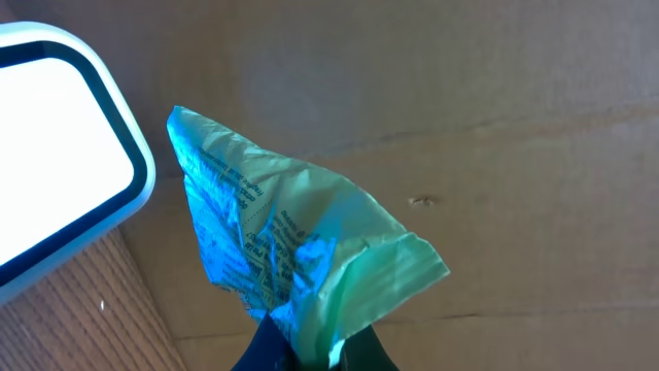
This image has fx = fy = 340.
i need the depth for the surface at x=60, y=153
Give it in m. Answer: Around 0.132 m.
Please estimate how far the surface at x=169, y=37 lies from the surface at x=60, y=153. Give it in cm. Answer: Around 11.4 cm.
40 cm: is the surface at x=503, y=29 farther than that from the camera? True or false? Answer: False.
